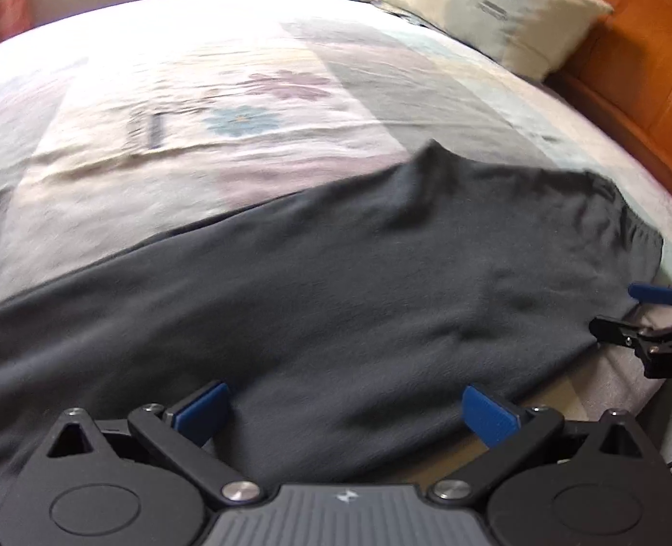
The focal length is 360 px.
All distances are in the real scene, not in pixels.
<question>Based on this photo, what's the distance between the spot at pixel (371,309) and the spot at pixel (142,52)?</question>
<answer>~541 millimeters</answer>
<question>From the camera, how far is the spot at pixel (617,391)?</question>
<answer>~184 millimeters</answer>
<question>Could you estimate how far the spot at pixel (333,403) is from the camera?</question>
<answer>~147 millimeters</answer>
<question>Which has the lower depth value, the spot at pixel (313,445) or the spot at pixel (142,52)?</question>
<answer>the spot at pixel (313,445)</answer>
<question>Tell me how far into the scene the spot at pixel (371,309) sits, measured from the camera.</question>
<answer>~183 millimeters</answer>
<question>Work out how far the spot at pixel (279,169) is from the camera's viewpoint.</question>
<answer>~265 millimeters</answer>
